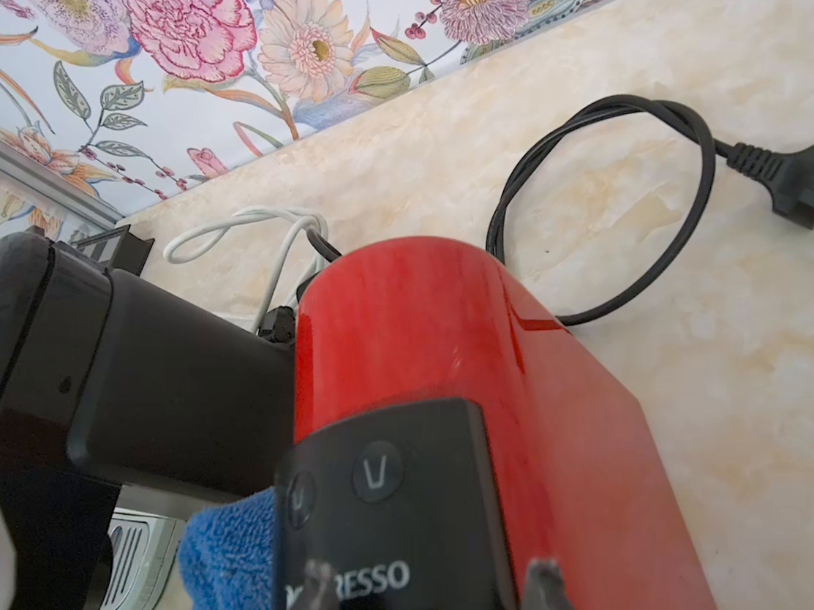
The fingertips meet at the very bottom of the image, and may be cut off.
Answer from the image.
how far is the plug at pixel (804, 178) off the gripper centerline, left or right (centimeters)?

right 18.8 cm

Give the lateral move that would center the gripper on the fluffy blue cloth at pixel (228, 541). In centimeters, please.

left 6.1 cm

